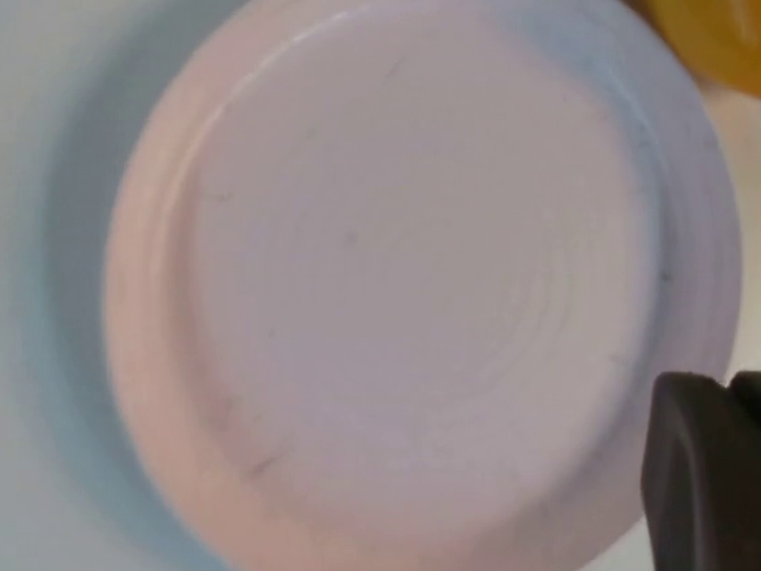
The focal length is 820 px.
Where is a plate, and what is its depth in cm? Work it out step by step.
Pixel: (424, 234)
Endpoints: (107, 260), (739, 260)
Apparent size = 739 - 107 = 632 px
Physical size ~ 19.4 cm
Depth = focal length * physical size / apparent size = 820 * 19.4 / 632 = 25.2 cm
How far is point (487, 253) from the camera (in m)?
0.257
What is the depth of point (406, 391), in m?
0.250
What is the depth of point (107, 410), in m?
0.237
